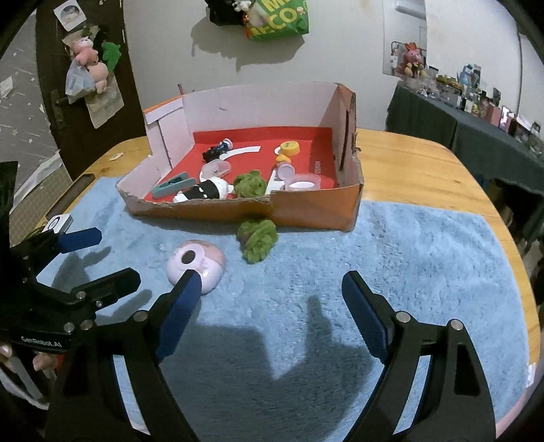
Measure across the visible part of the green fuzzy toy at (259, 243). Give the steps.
Physical size ≈ 3.2 cm
Edges: (253, 220), (264, 258)
Size in pixels = √((264 − 253)² + (258 − 220)²) = 40 px
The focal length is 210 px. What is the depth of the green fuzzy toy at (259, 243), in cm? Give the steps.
Distance from the camera = focal length × physical size ÷ size in pixels = 210 × 3.2 ÷ 40 = 16.8 cm
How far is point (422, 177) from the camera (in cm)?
25.2
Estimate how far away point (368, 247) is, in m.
0.169
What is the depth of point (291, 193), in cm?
15.2
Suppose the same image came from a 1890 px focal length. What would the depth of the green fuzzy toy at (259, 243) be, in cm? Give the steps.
Distance from the camera = focal length × physical size ÷ size in pixels = 1890 × 3.2 ÷ 40 = 151.2 cm
